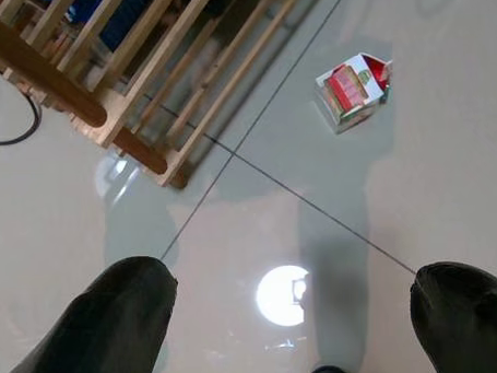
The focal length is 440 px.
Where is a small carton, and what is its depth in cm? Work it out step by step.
Location: (352, 90)
Edge pixels: (321, 110), (391, 67)
Apparent span = √((391 - 321)² + (110 - 67)²) = 82 px
Real span ≈ 11.6 cm
Distance = focal length × real span / apparent span = 440 × 11.6 / 82 = 62.2 cm
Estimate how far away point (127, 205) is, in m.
0.72
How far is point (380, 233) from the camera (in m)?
0.66
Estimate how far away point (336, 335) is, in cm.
65.8
